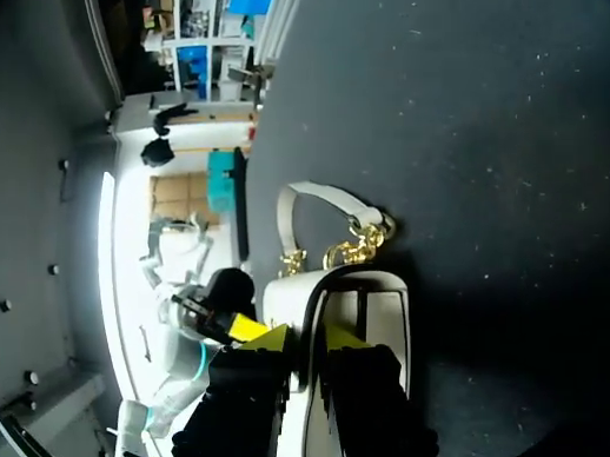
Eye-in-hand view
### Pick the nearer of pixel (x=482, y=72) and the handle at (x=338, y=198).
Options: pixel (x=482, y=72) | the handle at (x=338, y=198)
pixel (x=482, y=72)

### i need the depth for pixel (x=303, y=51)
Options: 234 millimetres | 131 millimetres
234 millimetres

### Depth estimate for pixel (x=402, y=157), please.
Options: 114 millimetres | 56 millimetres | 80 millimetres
114 millimetres

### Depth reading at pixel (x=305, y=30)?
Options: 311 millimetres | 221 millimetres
221 millimetres

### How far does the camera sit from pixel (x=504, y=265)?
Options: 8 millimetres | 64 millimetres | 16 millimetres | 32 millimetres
64 millimetres

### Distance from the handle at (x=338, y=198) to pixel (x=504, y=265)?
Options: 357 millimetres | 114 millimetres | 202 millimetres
114 millimetres

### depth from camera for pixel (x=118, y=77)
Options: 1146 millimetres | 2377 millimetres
2377 millimetres

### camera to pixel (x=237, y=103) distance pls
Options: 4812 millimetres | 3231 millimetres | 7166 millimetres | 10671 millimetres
3231 millimetres

